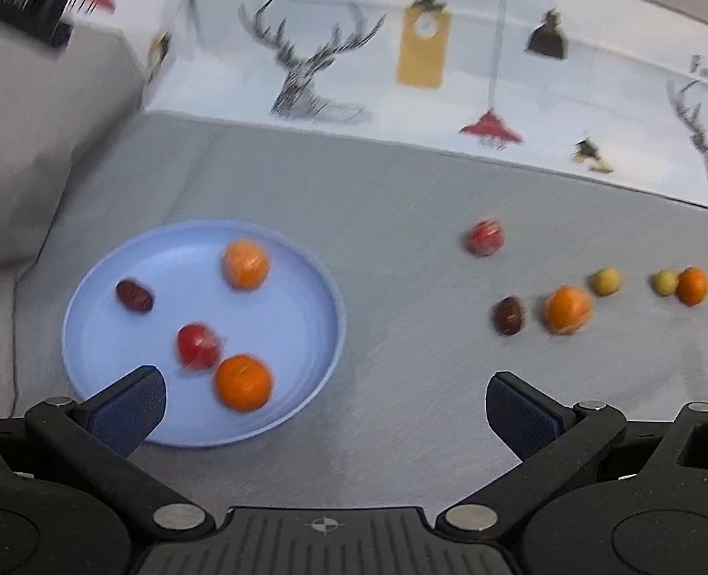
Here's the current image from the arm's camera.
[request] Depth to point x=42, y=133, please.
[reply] about 335 millimetres
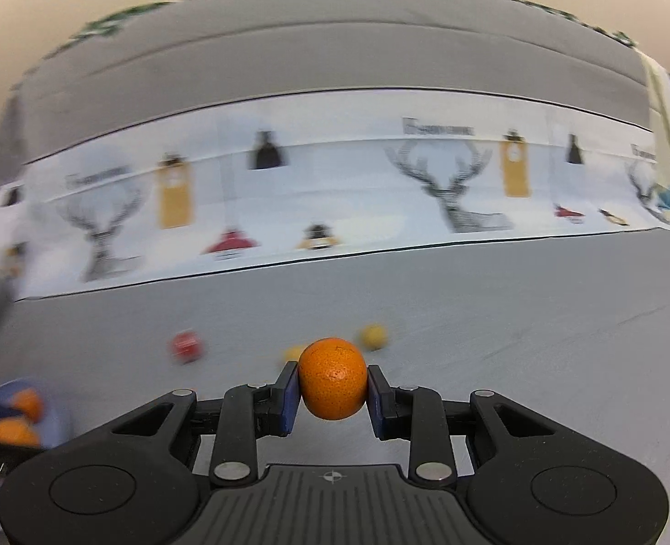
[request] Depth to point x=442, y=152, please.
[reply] about 540 millimetres
